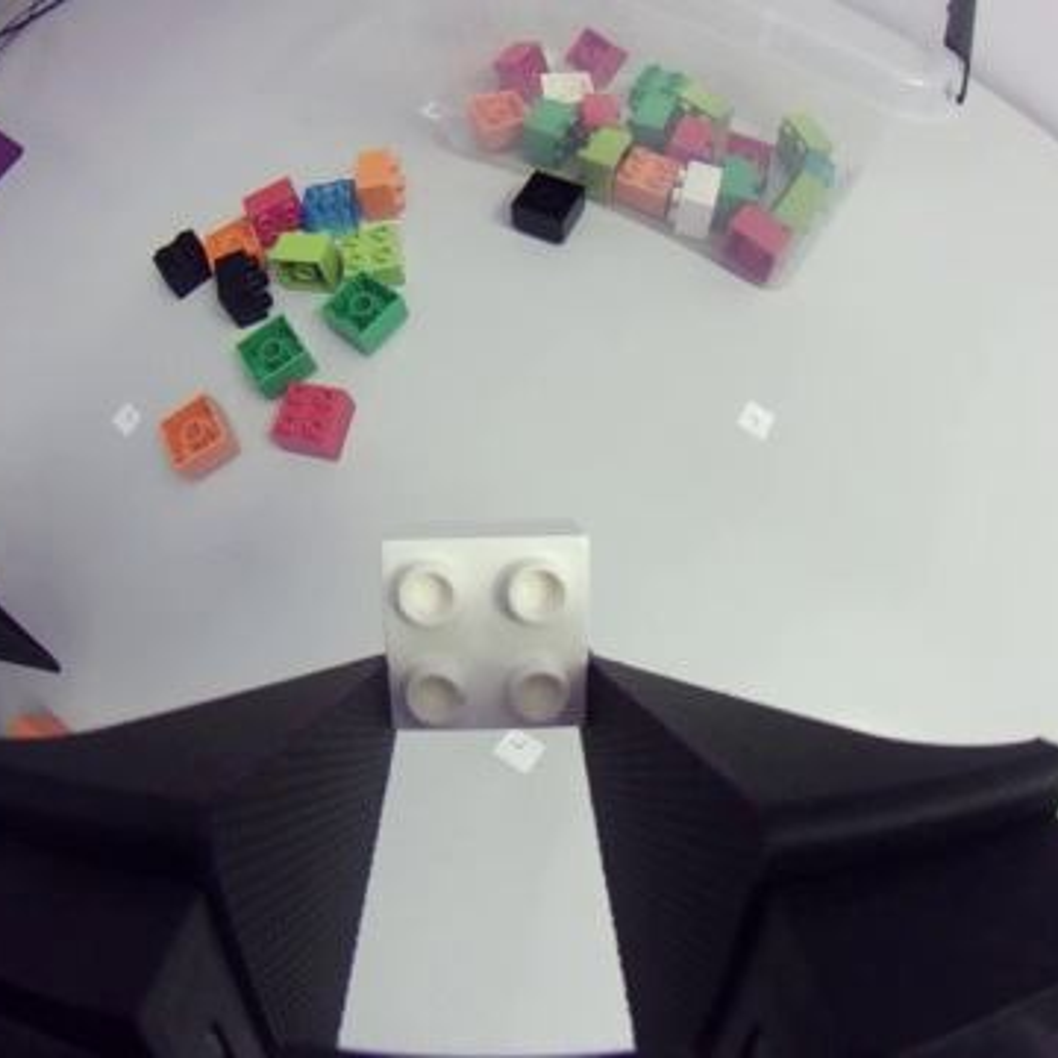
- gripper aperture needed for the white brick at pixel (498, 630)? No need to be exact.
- 3 centimeters.
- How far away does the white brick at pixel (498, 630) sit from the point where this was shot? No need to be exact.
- 10 centimeters.
